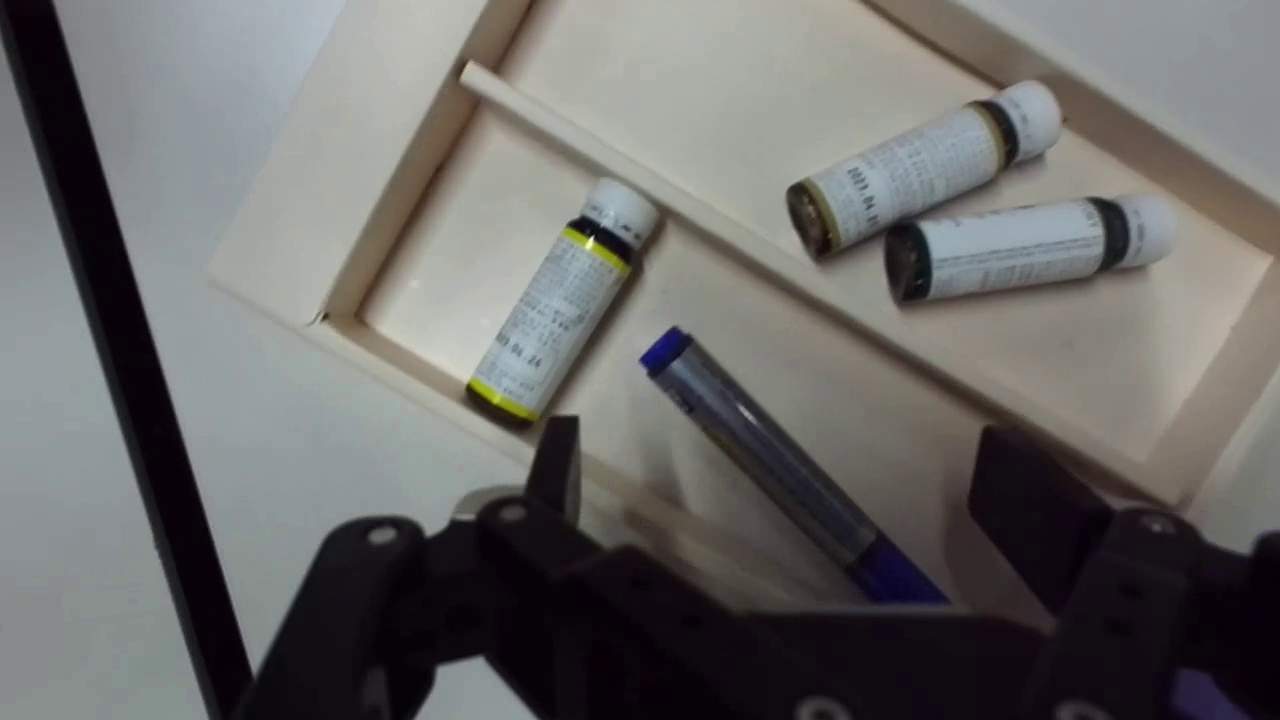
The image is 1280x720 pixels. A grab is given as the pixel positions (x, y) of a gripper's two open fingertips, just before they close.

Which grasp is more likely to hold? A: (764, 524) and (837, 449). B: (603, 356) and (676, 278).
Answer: A

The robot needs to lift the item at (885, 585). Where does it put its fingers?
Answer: [[742, 518], [834, 430]]

